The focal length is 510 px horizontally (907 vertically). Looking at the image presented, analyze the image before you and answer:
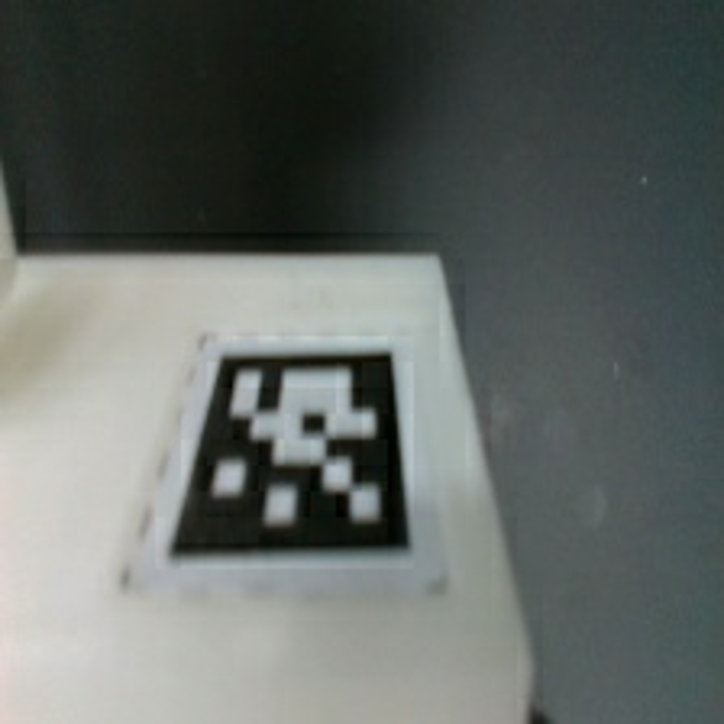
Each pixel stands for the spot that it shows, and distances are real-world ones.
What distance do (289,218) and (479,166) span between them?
0.146ft

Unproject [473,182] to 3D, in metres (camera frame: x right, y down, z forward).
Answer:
(0.024, -0.022, 0.117)

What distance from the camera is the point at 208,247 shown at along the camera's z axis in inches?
4.79

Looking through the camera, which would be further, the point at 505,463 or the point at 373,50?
the point at 505,463

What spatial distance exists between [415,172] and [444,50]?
16mm

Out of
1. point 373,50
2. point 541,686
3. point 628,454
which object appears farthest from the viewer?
point 541,686

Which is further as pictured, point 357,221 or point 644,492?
point 644,492

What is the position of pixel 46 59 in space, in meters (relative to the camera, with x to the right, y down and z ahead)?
(-0.069, -0.036, 0.110)

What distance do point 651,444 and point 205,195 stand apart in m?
0.12

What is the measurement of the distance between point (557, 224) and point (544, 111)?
0.02 meters

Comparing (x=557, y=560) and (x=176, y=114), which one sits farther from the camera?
(x=557, y=560)

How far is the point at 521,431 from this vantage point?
13.6 cm

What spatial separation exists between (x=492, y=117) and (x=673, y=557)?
0.09m

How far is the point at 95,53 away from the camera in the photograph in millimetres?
109

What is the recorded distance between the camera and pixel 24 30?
0.11 metres

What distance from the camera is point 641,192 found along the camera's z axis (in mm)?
118

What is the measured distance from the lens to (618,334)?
5.03 inches

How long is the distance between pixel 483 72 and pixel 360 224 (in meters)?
0.03

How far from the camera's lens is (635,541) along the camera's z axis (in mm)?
146

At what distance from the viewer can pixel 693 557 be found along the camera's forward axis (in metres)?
0.15

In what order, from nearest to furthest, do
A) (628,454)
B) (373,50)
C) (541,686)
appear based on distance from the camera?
(373,50) → (628,454) → (541,686)

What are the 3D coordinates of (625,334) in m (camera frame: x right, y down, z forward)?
(0.064, -0.003, 0.128)

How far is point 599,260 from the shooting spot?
122 millimetres
